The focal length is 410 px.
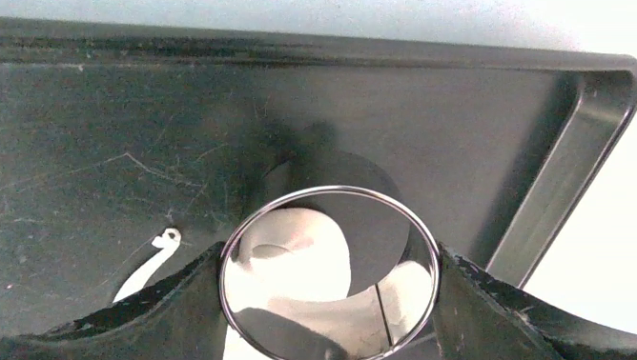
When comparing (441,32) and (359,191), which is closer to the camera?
(359,191)

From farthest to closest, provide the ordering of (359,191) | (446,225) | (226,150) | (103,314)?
(446,225), (226,150), (359,191), (103,314)

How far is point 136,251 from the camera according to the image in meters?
0.142

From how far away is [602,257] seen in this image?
0.419 meters

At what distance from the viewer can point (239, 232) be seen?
12.2 cm

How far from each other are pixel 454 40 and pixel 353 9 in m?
0.049

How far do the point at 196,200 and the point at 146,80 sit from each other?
4.5 centimetres

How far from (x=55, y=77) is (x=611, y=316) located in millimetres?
673

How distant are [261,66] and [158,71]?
3.0 centimetres

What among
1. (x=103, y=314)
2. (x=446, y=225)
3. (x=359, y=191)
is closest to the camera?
(x=103, y=314)

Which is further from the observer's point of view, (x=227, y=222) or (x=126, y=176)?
(x=227, y=222)

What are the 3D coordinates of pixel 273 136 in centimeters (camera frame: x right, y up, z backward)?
(-1.5, 1.5, -14.2)

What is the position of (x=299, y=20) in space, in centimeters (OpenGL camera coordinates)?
(-0.5, 4.7, -12.5)

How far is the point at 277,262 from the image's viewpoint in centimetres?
14.8

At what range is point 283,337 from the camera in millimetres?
140

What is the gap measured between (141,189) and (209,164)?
2.2 centimetres

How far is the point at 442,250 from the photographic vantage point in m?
0.128

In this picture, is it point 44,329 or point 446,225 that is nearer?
point 44,329

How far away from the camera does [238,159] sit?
141 mm

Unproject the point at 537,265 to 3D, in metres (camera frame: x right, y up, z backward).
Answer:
(0.146, -0.057, -0.265)

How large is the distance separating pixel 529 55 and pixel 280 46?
0.313 ft

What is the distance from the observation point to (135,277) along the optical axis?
148 millimetres

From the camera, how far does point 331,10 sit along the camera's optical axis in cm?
12.8
